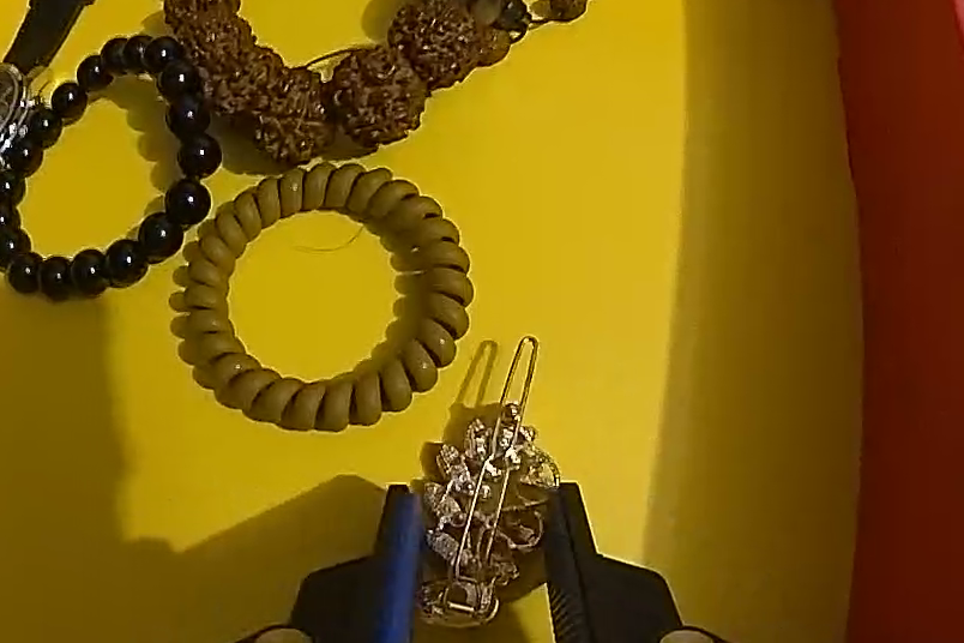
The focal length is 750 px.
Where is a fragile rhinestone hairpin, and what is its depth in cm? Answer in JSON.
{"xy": [481, 512], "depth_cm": 12.7}
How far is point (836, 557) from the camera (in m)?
0.127
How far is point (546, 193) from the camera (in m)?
0.154
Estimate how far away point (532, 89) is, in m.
0.164
